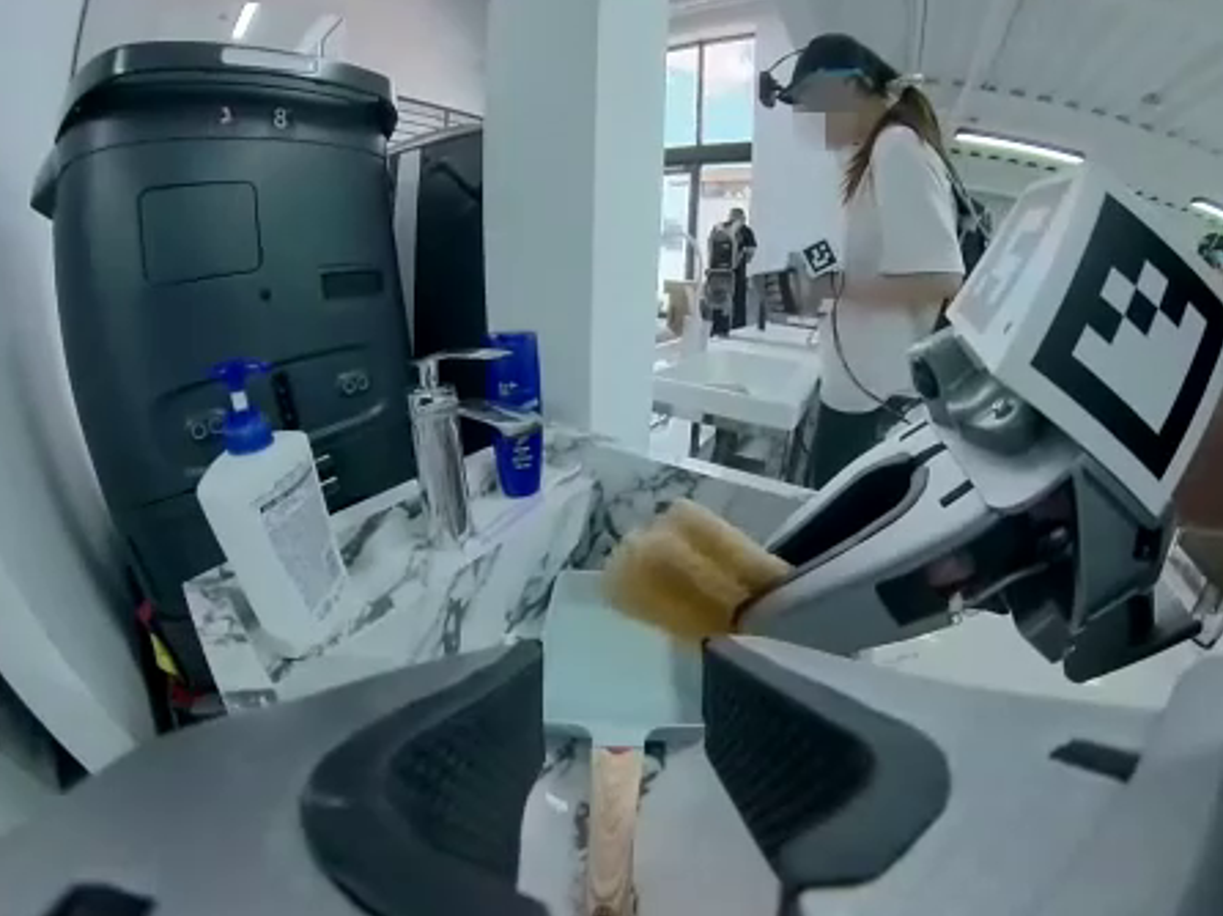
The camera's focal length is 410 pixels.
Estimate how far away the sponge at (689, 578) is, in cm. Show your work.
Physical size: about 5.1 cm
Edges: (659, 625), (726, 525)
Size in pixels = sqrt((726 - 659)^2 + (625 - 525)^2) = 120 px
Depth = focal length * physical size / size in pixels = 410 * 5.1 / 120 = 17.4 cm
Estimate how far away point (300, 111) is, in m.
0.414
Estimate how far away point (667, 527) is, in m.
0.168
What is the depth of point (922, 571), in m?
0.102
